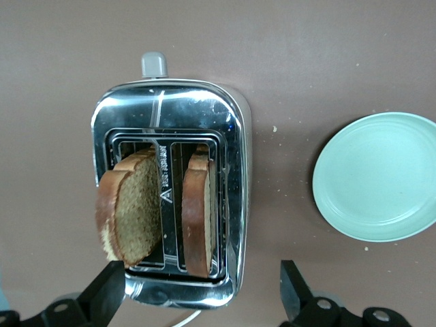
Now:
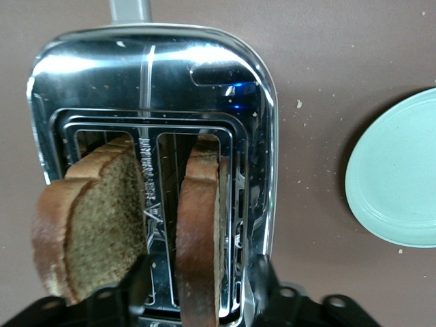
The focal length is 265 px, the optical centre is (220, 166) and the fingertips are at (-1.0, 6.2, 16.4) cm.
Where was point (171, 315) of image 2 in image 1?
[177, 277]
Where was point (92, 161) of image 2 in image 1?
[129, 160]
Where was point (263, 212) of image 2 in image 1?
[238, 192]
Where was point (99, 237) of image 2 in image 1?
[132, 210]
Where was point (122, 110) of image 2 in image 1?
[149, 128]
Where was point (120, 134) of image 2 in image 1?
[145, 145]
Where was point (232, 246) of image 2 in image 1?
[219, 221]
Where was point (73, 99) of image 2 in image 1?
[121, 122]
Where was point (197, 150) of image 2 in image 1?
[196, 154]
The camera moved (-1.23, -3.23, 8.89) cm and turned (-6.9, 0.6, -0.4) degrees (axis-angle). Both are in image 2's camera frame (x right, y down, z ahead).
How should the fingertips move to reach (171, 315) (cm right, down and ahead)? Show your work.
In image 1: (177, 277)
Lens distortion: small
Corrected for the turn = (177, 277) rotated by (6.9, -0.6, 0.4) degrees = (175, 241)
Parallax in y = 241 - 315 = -74 px
Pixels from centre = 241 - 166 = 75 px
Depth = (focal length * move down - pixels from centre * move ahead) / parallax = (265 * (-3.23) - 75 * 8.89) / (-74) = (-855.95 - 666.75) / (-74) = -1522.7 / (-74) = 20.6 cm
Right of the camera = (x - centre x) * depth / focal length = (171 - 220) * 20.6 / 265 = -3.8 cm
Down from the camera = (y - centre y) * depth / focal length = (315 - 166) * 20.6 / 265 = 11.6 cm
Offset = (right, down, depth) - fingertips = (-3.8, 11.6, 20.6) - (-1.0, 6.2, 16.4) = (-2.8, 5.4, 4.2) cm
Would closing now pinch that exact spot? no
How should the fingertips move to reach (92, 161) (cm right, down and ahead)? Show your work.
In image 1: (129, 160)
Lens distortion: small
Corrected for the turn = (129, 160) rotated by (6.9, -0.6, 0.4) degrees = (125, 127)
Parallax in y = 127 - 161 = -34 px
Pixels from centre = 127 - 166 = -39 px
Depth = (focal length * move down - pixels from centre * move ahead) / parallax = (265 * (-3.23) - (-39) * 8.89) / (-34) = (-855.95 - (-346.71)) / (-34) = -509.24 / (-34) = 15.0 cm
Right of the camera = (x - centre x) * depth / focal length = (92 - 220) * 15.0 / 265 = -7.2 cm
Down from the camera = (y - centre y) * depth / focal length = (161 - 166) * 15.0 / 265 = -0.3 cm
Offset = (right, down, depth) - fingertips = (-7.2, -0.3, 15.0) - (-1.0, 6.2, 16.4) = (-6.2, -6.5, -1.4) cm
Would closing now pinch that exact spot? no
